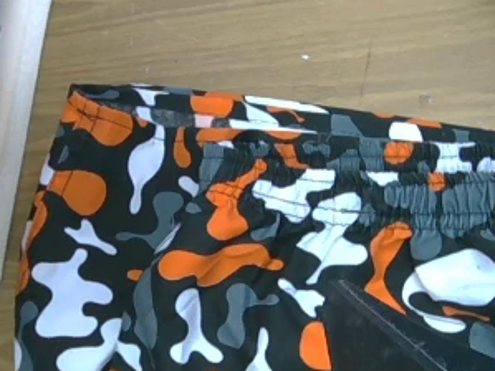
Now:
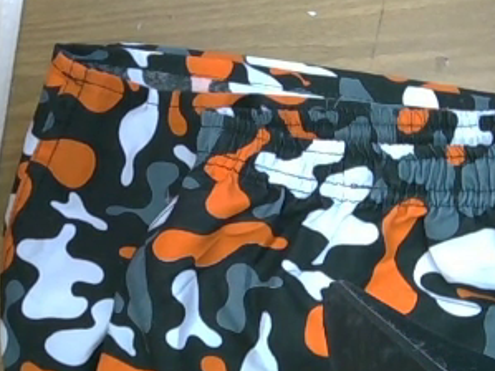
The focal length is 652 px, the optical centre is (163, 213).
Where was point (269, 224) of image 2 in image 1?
[265, 246]
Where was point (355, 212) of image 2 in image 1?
[345, 235]
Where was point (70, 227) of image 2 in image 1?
[82, 252]
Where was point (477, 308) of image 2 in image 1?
[462, 325]
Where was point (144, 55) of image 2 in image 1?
[152, 95]
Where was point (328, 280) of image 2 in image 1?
[322, 296]
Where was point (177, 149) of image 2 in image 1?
[182, 180]
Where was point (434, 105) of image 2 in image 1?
[418, 138]
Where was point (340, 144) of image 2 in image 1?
[330, 173]
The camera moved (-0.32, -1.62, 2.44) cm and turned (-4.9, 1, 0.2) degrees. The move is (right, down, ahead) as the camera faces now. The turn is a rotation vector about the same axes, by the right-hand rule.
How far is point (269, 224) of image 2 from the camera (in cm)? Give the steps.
Match in image 1: (265, 246)
Lens distortion: small
Corrected for the turn = (265, 246) rotated by (4.9, -1, -0.2) degrees = (253, 190)
Parallax in y = 190 - 224 = -34 px
Pixels from centre = 190 - 213 = -23 px
Depth = (focal length * move down - pixels from centre * move ahead) / parallax = (652 * (-1.62) - (-23) * 2.44) / (-34) = (-1056.24 - (-56.12)) / (-34) = -1000.12 / (-34) = 29.4 cm
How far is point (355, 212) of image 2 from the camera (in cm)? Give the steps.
Match in image 1: (345, 235)
Lens distortion: small
Corrected for the turn = (345, 235) rotated by (4.9, -1, -0.2) degrees = (333, 179)
Parallax in y = 179 - 212 = -33 px
Pixels from centre = 179 - 213 = -34 px
Depth = (focal length * move down - pixels from centre * move ahead) / parallax = (652 * (-1.62) - (-34) * 2.44) / (-33) = (-1056.24 - (-82.96)) / (-33) = -973.28 / (-33) = 29.5 cm
